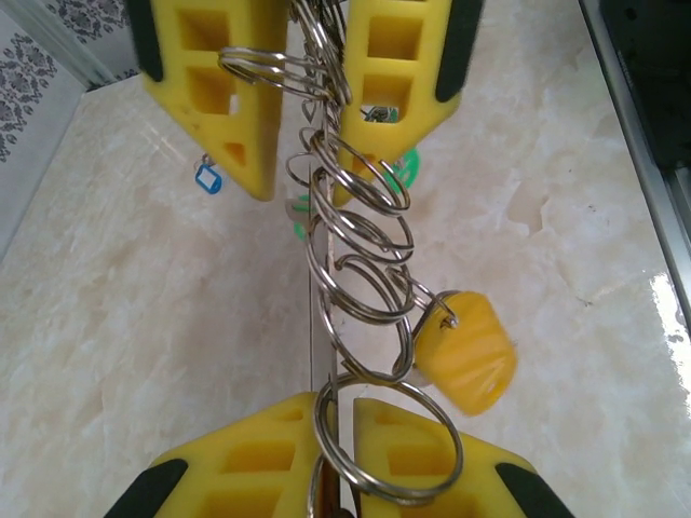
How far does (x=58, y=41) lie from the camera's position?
0.69 metres

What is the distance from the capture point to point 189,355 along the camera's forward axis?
36.6 centimetres

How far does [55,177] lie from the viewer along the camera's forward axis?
0.60m

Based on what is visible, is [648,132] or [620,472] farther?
[648,132]

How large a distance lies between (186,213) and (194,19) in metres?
0.39

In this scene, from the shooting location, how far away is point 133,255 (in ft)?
1.50

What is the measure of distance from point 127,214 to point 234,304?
22.0 centimetres

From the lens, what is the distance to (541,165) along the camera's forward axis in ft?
1.06

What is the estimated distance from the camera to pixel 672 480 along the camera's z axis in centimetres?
21.4

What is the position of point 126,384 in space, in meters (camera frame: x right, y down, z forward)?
(-0.189, 0.109, 0.377)

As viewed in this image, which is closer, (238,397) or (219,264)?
(238,397)

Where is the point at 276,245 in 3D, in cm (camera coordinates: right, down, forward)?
(-5.6, -1.6, 38.7)

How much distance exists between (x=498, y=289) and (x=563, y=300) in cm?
4.0

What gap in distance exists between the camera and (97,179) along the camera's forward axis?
55.7 cm

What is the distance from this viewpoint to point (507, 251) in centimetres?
30.2

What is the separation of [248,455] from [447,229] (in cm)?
28.3

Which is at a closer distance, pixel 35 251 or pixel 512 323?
pixel 512 323

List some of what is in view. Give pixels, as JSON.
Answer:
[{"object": "keyring", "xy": [408, 354]}, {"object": "keys", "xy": [466, 351]}]
